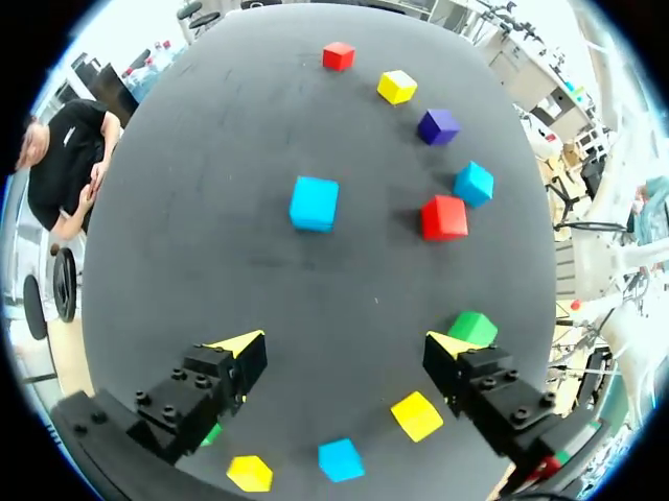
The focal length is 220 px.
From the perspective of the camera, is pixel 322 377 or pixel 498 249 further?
pixel 498 249

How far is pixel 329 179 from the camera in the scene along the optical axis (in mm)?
187

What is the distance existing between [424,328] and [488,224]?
133 mm

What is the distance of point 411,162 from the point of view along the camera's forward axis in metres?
0.20

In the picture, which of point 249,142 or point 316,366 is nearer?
point 316,366

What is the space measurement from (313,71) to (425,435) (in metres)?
0.45

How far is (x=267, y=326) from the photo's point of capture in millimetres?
162

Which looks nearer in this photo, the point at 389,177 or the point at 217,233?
the point at 217,233

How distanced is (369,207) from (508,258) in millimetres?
171

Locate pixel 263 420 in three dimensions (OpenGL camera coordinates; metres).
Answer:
(-0.072, -0.148, -0.146)

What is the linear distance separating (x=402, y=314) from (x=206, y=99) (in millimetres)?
341

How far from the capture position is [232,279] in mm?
164

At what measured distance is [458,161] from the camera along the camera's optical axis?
21.0 centimetres

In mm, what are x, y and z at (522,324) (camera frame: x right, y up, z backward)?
(212, -83, -189)

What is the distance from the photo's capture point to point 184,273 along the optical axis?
15.9 centimetres

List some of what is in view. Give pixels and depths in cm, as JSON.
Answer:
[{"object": "yellow cube", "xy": [417, 415], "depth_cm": 13.6}, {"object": "green cube", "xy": [473, 328], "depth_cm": 15.2}]

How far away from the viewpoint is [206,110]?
186 millimetres

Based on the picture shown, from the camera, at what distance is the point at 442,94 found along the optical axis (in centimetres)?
23.1
